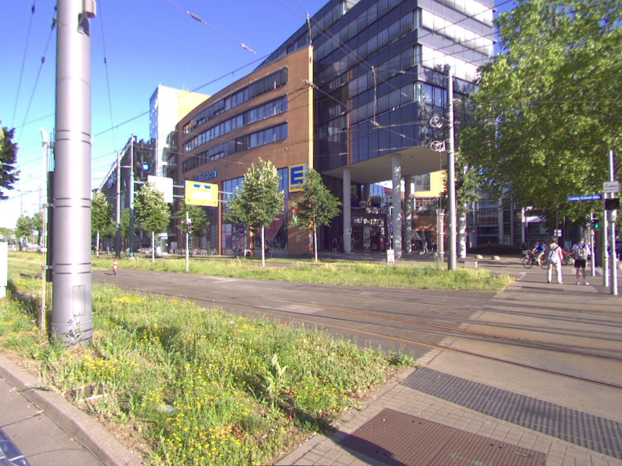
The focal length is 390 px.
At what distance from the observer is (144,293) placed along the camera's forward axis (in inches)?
520

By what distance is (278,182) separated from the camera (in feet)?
74.3

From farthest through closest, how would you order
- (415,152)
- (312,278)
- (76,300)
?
(415,152) > (312,278) > (76,300)

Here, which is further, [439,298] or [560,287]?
[560,287]

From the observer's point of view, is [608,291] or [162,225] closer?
[608,291]

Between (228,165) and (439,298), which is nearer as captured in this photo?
(439,298)

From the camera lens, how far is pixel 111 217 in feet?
123

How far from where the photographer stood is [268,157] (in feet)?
156

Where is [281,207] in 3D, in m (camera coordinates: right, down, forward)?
(-1.75, -1.49, 23.00)

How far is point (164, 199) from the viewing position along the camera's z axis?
34.6 meters

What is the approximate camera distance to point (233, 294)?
42.6ft

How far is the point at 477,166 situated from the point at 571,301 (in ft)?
60.8

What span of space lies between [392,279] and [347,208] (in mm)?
26445

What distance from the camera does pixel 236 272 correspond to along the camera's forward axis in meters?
21.6

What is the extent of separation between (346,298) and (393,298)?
1.46 meters

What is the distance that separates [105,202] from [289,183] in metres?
19.3

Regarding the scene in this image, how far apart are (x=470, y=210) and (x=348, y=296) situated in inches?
689

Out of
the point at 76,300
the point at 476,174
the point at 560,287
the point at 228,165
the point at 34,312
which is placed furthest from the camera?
the point at 228,165

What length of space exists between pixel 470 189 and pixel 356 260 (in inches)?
581

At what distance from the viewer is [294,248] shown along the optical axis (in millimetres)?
44283

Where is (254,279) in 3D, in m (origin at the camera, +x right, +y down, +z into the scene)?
(-2.73, 2.18, 18.48)

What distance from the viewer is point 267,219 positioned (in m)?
22.4

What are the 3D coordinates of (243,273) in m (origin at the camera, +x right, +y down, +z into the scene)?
(-3.62, 2.11, 20.44)
